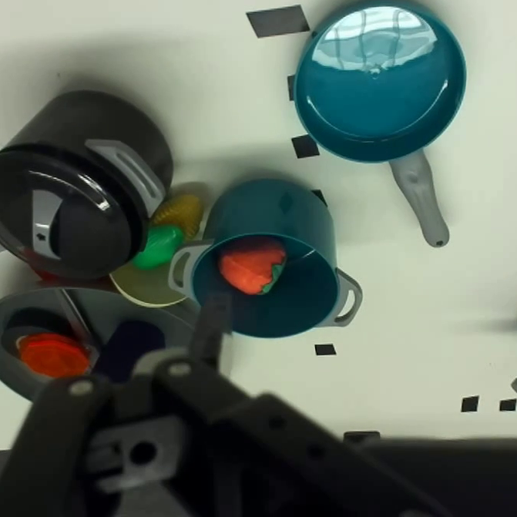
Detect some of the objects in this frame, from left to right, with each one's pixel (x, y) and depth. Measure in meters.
- orange toy food: [49, 354]; 0.558 m
- yellow bowl: [146, 287]; 0.461 m
- green toy vegetable: [162, 242]; 0.452 m
- orange toy food: [253, 266]; 0.462 m
- teal pot: [311, 291]; 0.473 m

